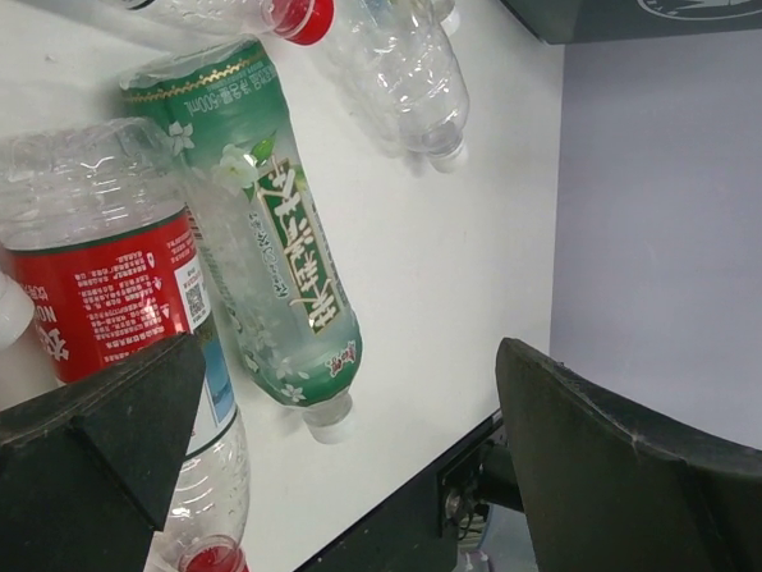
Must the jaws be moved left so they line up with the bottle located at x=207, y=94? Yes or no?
yes
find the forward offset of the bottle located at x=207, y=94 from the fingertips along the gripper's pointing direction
~107 mm
